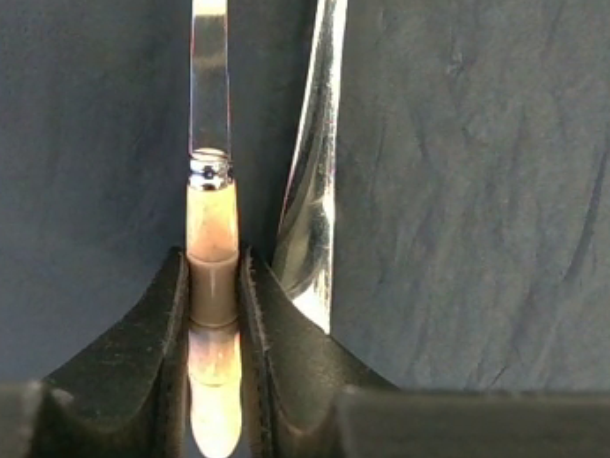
Q1. Work out whether point 4,296 or point 258,369 is the more distant one.
A: point 258,369 B: point 4,296
A1. B: point 4,296

Q2. Compute the depth of point 409,356 in camera coordinates.
A: 16 centimetres B: 8 centimetres
A2. A: 16 centimetres

Q3. How far does point 401,29 lie from the point of view of this shot?
A: 13 centimetres B: 6 centimetres
A3. A: 13 centimetres

Q4. Report the point-to-point distance between point 4,296 and point 563,326.
A: 13 centimetres B: 26 centimetres
A4. A: 13 centimetres

Q5. Give the 3D distance separating point 485,310 and point 409,356.
A: 2 centimetres B: 8 centimetres C: 16 centimetres D: 4 centimetres
A5. A: 2 centimetres

Q6. From where this photo was taken, how far away is point 485,310?
A: 15 centimetres B: 8 centimetres
A6. A: 15 centimetres

Q7. How far off is point 563,326 from whoever took this picture?
A: 15 centimetres B: 24 centimetres C: 60 centimetres D: 38 centimetres
A7. A: 15 centimetres

